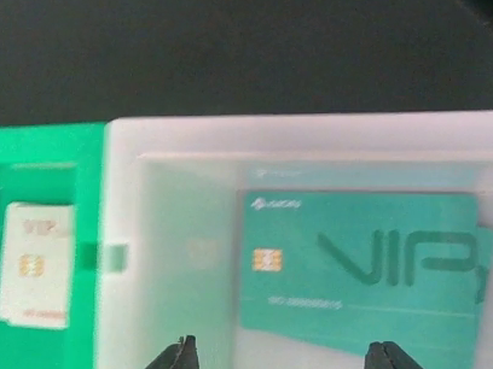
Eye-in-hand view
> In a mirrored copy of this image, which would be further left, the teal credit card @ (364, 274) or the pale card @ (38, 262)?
the teal credit card
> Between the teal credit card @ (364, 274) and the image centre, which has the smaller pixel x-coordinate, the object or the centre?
the centre
